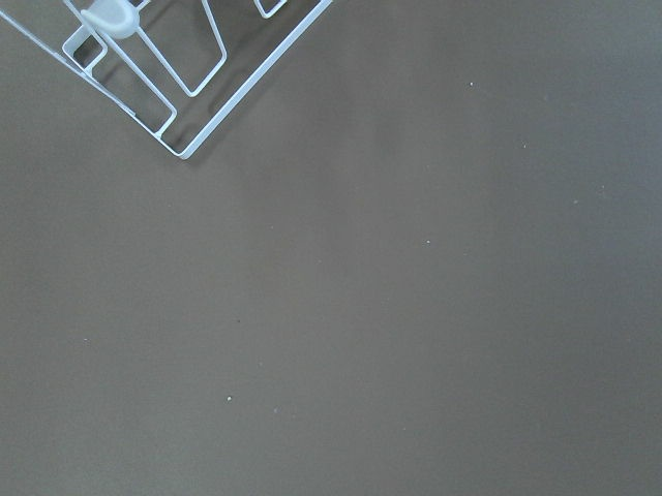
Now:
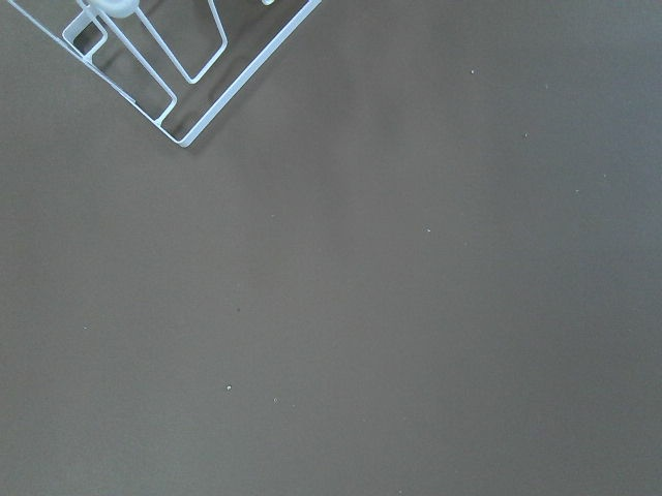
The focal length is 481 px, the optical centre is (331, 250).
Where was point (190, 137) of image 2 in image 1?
[190, 150]
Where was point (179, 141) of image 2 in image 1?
[179, 153]
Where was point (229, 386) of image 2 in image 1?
[229, 397]
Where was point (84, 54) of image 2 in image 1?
[84, 67]
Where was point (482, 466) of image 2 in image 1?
[481, 476]
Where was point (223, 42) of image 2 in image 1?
[223, 55]
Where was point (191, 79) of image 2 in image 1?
[191, 92]
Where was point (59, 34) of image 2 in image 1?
[58, 48]
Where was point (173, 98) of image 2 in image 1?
[173, 111]
